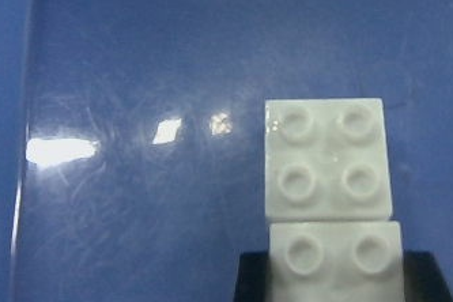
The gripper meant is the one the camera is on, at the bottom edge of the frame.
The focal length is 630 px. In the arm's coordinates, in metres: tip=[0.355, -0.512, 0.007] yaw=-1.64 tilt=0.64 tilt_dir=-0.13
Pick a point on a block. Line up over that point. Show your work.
Block: at (328, 172)
Going straight down, the gripper lands at: (336, 291)
Gap right in the picture ≈ -0.002 m
Gap up in the picture ≈ 0.027 m
Picture right, in the arm's axes = (cos(yaw), sin(yaw)) = (cos(-1.64), sin(-1.64)) = (-0.069, -0.998)
Picture up, in the arm's axes = (-sin(yaw), cos(yaw)) = (0.998, -0.069)
Move = gap right × picture right + gap up × picture up = -0.002 × (-0.069, -0.998) + 0.027 × (0.998, -0.069) = (0.027, 0.000) m
Goal = tip + move = (0.355, -0.512) + (0.027, 0.000) = (0.382, -0.512) m
Length of the move = √(0.027² + 0.000²) = 0.027 m
Lined up before moving (within 0.02 m)? 0.027 ≥ 0.02, so no
